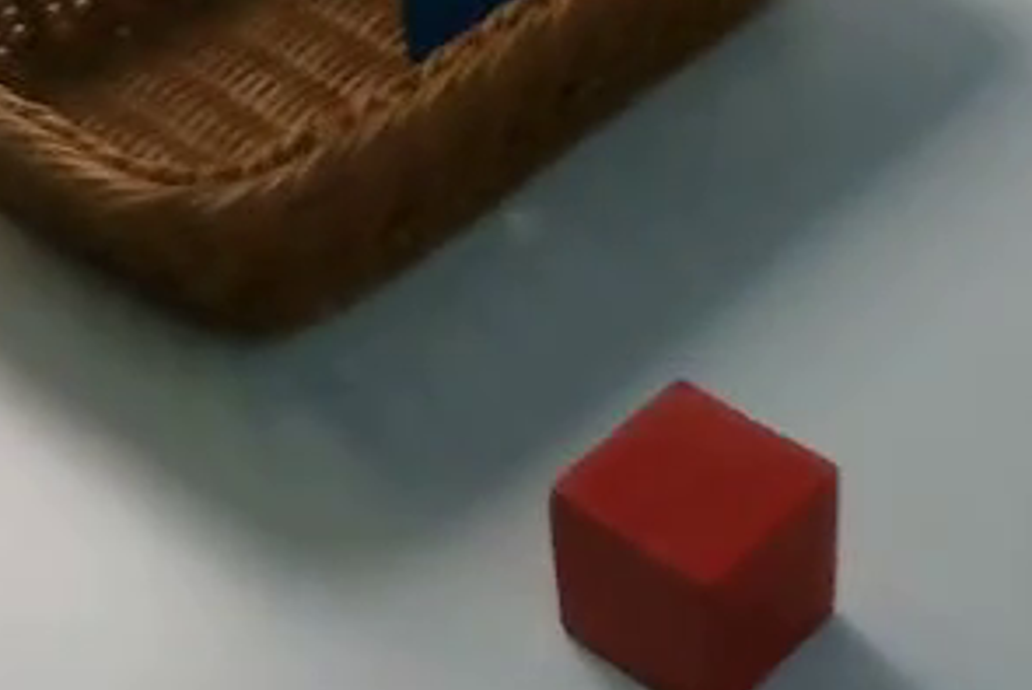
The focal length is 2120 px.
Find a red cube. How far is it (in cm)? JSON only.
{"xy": [690, 527], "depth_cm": 48.2}
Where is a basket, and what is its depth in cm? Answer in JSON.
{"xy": [141, 19], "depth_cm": 70.2}
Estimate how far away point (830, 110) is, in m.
0.671
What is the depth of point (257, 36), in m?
0.697
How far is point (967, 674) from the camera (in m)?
0.517
